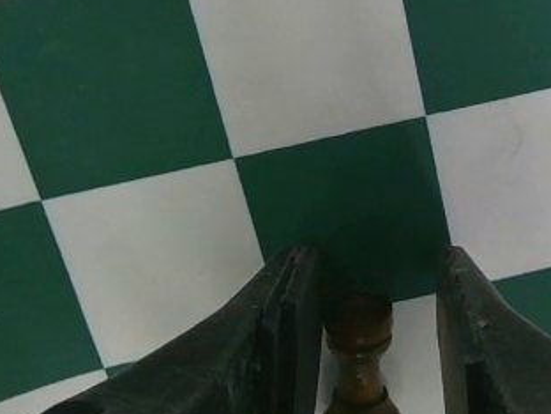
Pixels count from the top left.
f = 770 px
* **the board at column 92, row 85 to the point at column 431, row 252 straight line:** 0.07 m
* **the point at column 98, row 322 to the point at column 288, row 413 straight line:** 0.07 m
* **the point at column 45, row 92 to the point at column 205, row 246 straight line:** 0.04 m
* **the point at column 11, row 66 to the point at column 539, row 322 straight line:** 0.11 m
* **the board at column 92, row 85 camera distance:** 0.14 m
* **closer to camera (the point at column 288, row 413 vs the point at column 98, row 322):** the point at column 288, row 413
